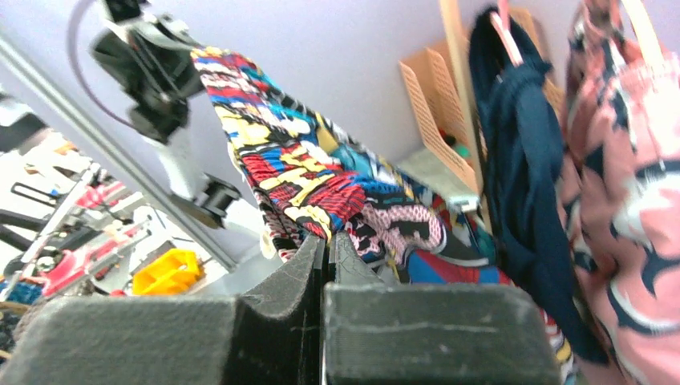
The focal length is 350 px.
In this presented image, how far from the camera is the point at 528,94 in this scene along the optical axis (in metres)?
0.336

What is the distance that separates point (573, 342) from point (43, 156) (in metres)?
2.028

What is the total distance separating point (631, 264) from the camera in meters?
0.328

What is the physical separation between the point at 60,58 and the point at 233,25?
32.4 centimetres

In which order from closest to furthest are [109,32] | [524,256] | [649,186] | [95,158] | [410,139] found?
[649,186]
[524,256]
[109,32]
[95,158]
[410,139]

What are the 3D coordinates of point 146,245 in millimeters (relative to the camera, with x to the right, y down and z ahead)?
(-726, 199, 1253)

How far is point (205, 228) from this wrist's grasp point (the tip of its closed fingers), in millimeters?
876

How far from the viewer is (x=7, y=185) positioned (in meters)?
2.408

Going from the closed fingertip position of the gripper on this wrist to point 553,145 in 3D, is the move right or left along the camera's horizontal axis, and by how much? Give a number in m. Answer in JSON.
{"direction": "right", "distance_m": 0.203}

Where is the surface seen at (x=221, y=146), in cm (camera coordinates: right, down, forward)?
(-30.8, -11.0, 85.8)

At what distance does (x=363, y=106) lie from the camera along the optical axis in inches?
37.29

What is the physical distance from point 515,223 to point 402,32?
0.672 m

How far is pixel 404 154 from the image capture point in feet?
3.527

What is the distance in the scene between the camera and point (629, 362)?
1.196ft

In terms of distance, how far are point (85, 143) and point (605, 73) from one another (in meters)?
0.901

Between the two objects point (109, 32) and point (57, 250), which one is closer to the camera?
point (109, 32)

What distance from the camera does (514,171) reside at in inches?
14.18

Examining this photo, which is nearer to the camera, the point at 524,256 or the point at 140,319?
the point at 140,319

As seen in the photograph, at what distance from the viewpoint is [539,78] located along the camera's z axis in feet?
1.135

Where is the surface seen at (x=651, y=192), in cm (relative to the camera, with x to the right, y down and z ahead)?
(25.2, 0.2, 28.3)

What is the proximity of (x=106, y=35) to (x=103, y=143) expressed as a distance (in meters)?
0.334

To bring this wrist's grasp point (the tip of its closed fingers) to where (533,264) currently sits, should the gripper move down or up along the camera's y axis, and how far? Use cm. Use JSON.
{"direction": "down", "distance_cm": 6.3}

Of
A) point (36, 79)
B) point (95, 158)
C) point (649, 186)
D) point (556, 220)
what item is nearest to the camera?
point (649, 186)

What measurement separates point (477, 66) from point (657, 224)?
11.96 inches

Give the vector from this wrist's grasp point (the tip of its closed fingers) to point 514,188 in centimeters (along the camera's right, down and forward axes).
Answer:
(18.3, -2.2, 21.5)

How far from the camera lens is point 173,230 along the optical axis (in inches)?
48.42

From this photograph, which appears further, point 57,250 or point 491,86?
point 57,250
